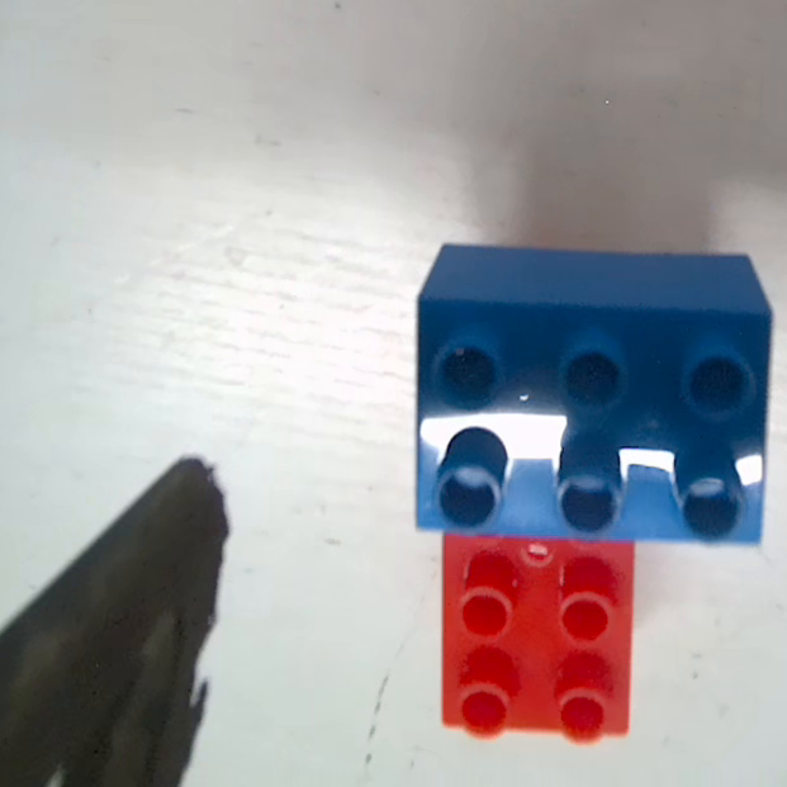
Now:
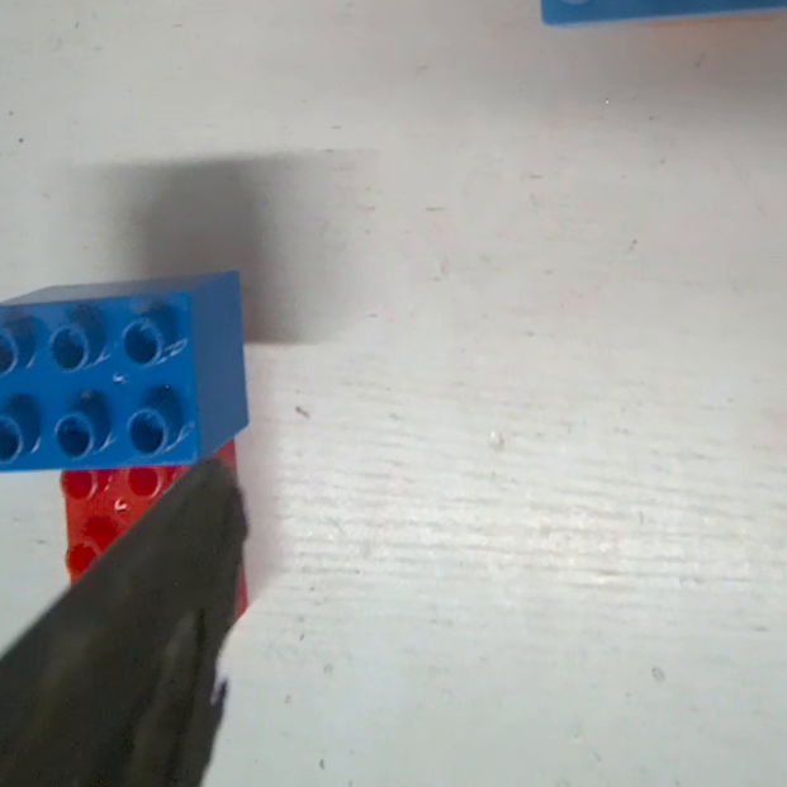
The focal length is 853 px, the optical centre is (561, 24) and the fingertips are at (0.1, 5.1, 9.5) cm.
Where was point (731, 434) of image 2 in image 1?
out of view
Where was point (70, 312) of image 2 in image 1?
[608, 325]
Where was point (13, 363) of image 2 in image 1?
[494, 386]
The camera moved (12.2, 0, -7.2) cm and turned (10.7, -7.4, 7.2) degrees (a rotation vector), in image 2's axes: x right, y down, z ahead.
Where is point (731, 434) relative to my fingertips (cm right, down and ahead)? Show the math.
In image 1: out of view, so can't triangulate
Depth ≈ 19.0 cm
Right of the camera ≈ 3.8 cm
Down from the camera ≈ 8.5 cm
Offset = (right, down, depth) - fingertips = (3.8, 8.5, 19.0) - (0.1, 5.1, 9.5) = (3.7, 3.4, 9.5) cm
Would the fingertips close on that exact spot? no
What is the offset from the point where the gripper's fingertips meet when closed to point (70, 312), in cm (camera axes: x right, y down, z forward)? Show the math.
In image 1: (608, 325)
Lens distortion: small
With the camera's turn undone = (608, 325) rotated by (-10.7, 7.4, -7.2) degrees = (782, 510)
Disparity in x = 782 - 70 = 712 px
Pixels from centre = 782 - 561 = 221 px
Depth = (focal length * move right - pixels from centre * move ahead) / disparity = (853 * 12.2 - 221 * (-7.2)) / 712 = (10406.6 - (-1591.2)) / 712 = 11997.8 / 712 = 16.9 cm
Right of the camera ≈ -9.8 cm
Down from the camera ≈ 5.3 cm
Offset = (right, down, depth) - fingertips = (-9.8, 5.3, 16.9) - (0.1, 5.1, 9.5) = (-9.9, 0.2, 7.4) cm
Would the fingertips close on that exact spot? no
